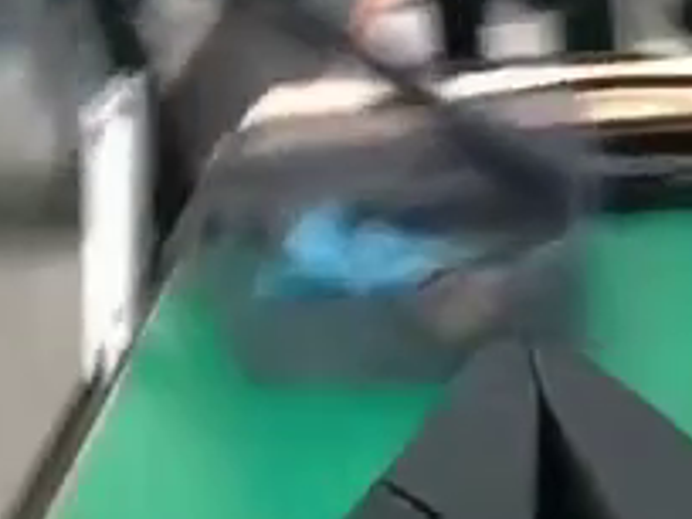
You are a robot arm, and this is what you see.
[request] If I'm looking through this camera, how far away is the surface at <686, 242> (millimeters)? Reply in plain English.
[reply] Roughly 589 mm.
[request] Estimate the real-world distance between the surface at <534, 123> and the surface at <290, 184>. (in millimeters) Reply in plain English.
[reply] The distance is about 156 mm.
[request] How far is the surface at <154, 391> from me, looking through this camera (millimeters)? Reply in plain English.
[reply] It's about 609 mm away.
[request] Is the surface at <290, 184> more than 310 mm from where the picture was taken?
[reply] Yes.
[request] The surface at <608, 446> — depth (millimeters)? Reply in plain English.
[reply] I'd estimate 81 mm.
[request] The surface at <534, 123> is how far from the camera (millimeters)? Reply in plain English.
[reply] It's about 593 mm away.
